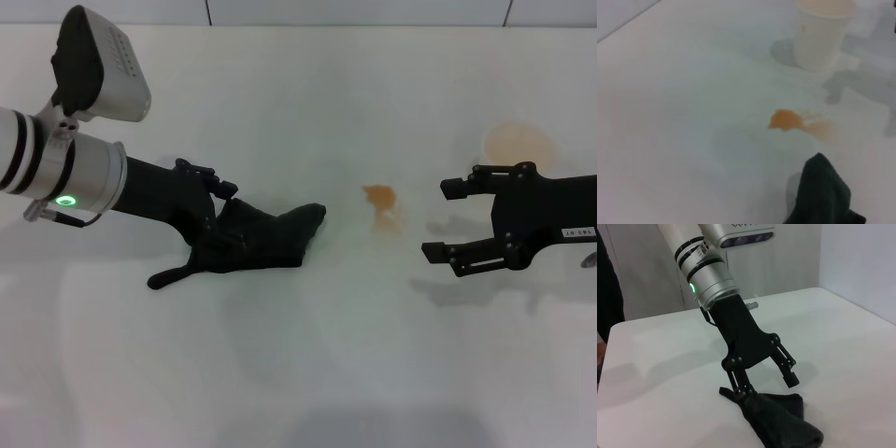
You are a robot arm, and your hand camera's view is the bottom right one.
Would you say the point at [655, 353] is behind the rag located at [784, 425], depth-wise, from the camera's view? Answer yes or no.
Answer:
Yes
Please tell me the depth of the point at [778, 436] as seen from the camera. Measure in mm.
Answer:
338 millimetres
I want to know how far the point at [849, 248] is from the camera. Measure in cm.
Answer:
68.7 centimetres
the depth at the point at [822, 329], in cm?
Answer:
60.7 centimetres
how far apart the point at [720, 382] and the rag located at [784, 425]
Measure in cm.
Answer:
16.0 centimetres
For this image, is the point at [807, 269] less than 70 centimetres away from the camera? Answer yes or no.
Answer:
No
